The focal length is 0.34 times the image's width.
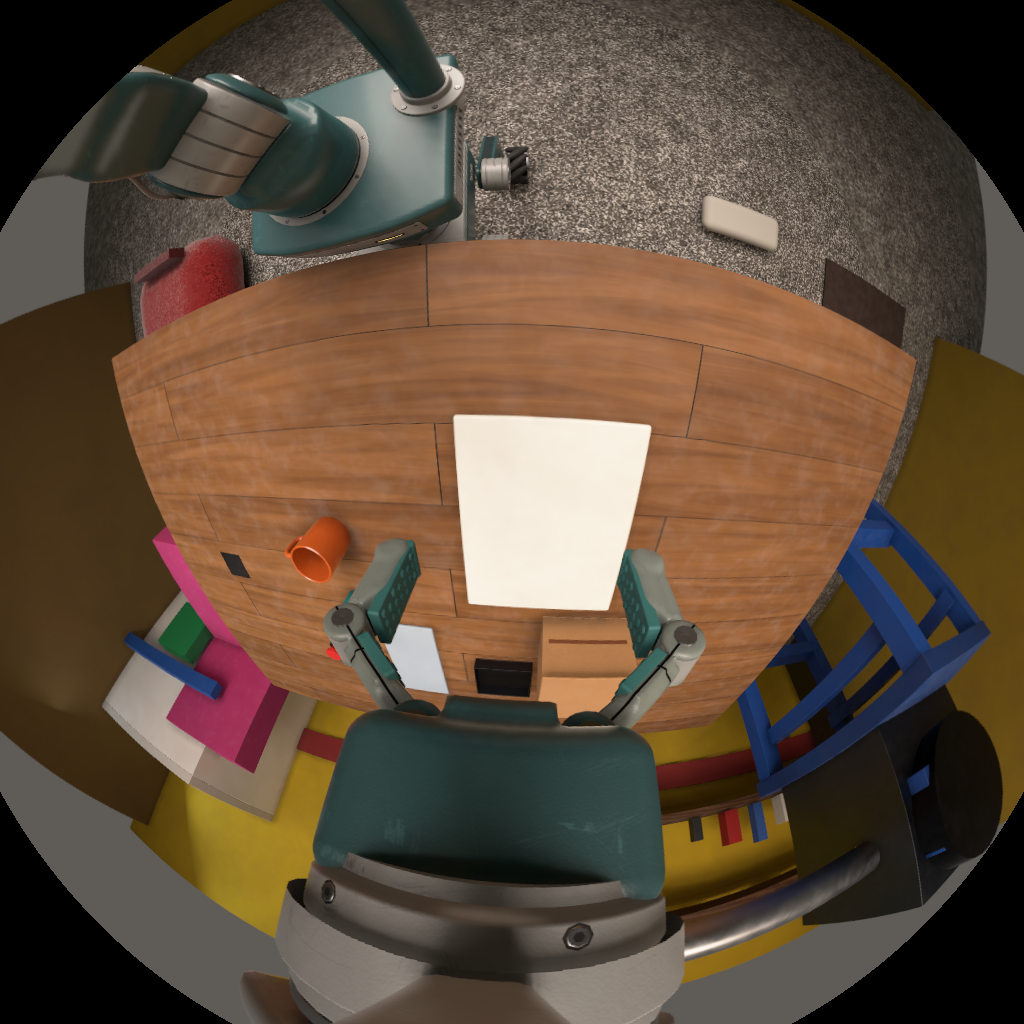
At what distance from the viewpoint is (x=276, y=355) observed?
16.98 inches

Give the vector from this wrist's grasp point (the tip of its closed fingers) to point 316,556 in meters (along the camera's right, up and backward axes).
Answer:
(-0.376, -0.068, -0.479)

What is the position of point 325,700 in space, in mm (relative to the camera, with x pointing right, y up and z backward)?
(-735, -743, -1113)

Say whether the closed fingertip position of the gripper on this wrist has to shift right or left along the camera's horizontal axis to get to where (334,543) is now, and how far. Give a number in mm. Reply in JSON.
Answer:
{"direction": "left", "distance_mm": 313}

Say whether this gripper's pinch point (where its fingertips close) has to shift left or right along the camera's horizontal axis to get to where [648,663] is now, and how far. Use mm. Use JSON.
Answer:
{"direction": "right", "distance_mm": 31}

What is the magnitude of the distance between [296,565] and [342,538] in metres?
0.102

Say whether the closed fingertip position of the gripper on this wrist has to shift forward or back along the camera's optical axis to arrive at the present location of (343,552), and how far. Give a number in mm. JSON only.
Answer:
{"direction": "forward", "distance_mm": 468}

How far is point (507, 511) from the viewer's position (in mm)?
550

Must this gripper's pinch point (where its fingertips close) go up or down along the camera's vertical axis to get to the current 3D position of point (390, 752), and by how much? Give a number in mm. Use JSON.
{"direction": "down", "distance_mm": 23}

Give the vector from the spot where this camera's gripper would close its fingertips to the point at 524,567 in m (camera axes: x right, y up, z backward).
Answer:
(0.020, -0.081, -0.493)

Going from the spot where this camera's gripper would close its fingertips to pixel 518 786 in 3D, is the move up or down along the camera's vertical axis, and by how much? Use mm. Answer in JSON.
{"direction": "down", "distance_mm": 25}

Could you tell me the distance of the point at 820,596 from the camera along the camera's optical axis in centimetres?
169.5

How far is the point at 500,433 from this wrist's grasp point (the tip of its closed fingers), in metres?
0.382

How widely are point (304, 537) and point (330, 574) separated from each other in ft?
0.263

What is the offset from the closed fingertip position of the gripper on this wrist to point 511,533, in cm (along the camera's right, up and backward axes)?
(-0.3, -1.8, -45.4)

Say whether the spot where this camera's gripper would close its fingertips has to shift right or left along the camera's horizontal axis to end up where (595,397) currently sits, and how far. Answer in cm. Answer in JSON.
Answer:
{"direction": "right", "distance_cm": 11.1}

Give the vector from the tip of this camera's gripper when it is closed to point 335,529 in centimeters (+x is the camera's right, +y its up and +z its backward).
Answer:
(-31.9, -1.5, -45.9)

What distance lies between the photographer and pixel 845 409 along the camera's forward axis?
0.396 meters

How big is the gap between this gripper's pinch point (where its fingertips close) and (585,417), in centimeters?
39.1

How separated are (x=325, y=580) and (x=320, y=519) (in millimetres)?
114
